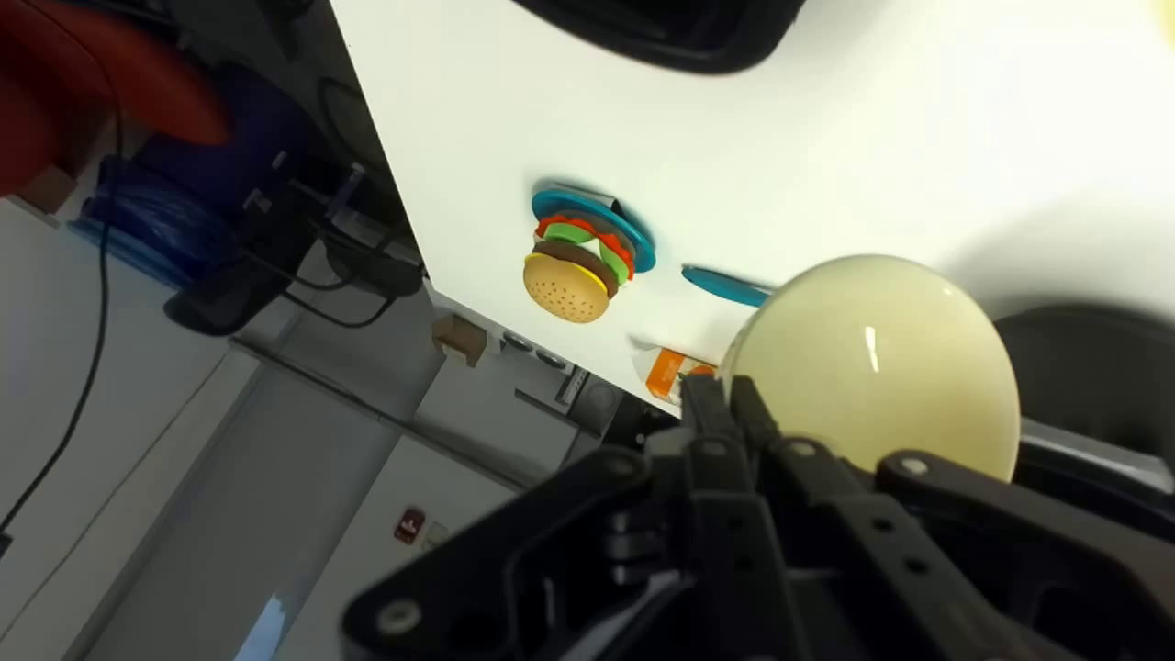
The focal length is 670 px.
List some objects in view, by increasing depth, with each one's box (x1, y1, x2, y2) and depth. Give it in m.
1. toy hamburger: [523, 189, 653, 323]; 0.449 m
2. blue toy knife: [682, 266, 772, 308]; 0.452 m
3. blue toy plate: [532, 189, 656, 273]; 0.454 m

